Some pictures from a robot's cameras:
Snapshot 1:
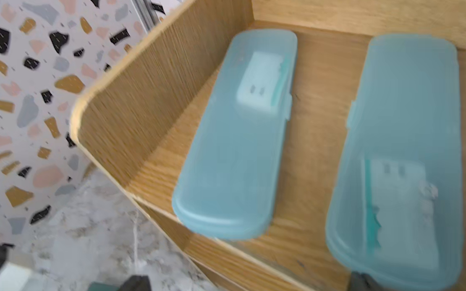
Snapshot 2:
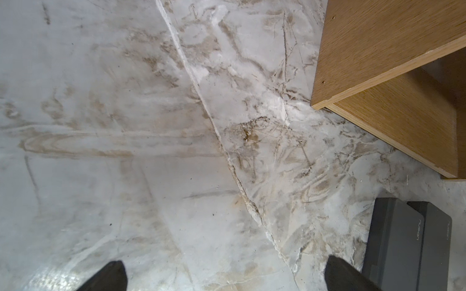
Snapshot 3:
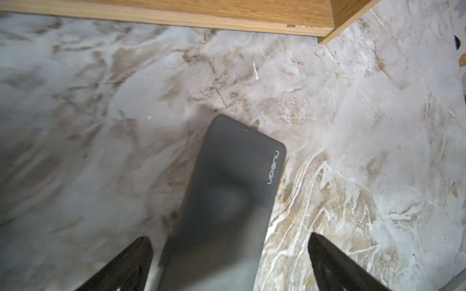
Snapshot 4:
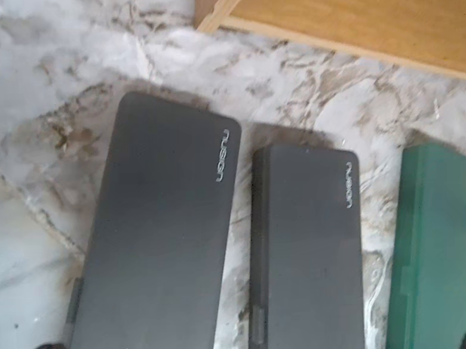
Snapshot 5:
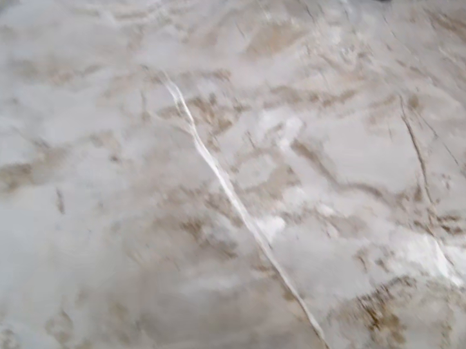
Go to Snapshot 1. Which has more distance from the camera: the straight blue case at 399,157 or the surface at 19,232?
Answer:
surface at 19,232
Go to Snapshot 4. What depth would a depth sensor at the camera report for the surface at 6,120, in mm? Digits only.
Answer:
211
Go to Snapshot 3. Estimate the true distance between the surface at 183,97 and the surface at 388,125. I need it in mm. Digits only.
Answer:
286
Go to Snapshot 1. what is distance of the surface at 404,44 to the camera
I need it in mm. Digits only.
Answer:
254
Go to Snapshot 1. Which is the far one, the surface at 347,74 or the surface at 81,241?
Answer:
surface at 81,241
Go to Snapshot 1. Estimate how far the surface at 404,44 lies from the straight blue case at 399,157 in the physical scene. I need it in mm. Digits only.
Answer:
124
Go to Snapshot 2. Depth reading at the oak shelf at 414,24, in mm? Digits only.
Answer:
184
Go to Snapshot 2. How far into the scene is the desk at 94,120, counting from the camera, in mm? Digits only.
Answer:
173
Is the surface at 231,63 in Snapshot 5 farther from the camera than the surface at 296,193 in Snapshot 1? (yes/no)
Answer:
Yes
